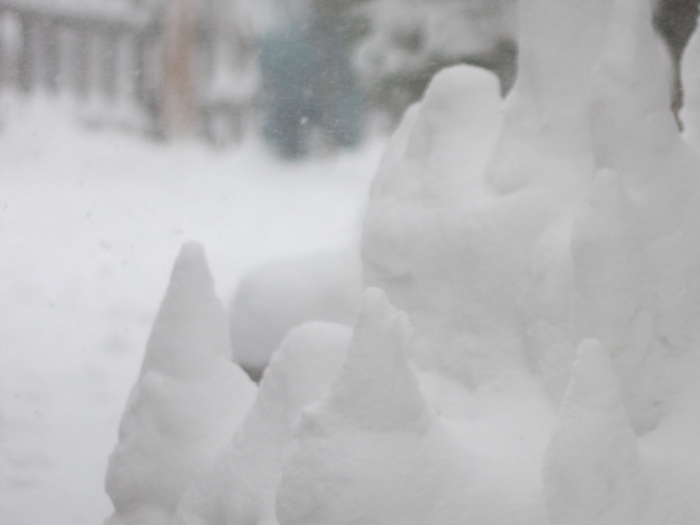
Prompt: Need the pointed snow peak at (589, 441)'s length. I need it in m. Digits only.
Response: 0.15

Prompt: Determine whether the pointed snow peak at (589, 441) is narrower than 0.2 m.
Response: yes

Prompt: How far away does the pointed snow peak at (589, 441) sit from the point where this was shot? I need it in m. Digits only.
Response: 1.48

